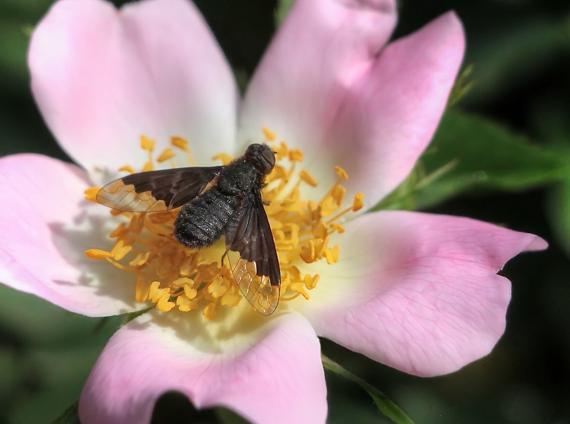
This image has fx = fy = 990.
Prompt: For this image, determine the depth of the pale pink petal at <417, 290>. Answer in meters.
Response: 0.077 meters

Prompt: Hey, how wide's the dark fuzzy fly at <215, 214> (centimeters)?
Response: 1.4 centimeters

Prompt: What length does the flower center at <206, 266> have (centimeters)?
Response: 2.4 centimeters

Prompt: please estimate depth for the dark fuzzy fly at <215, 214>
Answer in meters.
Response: 0.080 meters

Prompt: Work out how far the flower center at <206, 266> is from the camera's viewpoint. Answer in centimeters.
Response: 8.3 centimeters

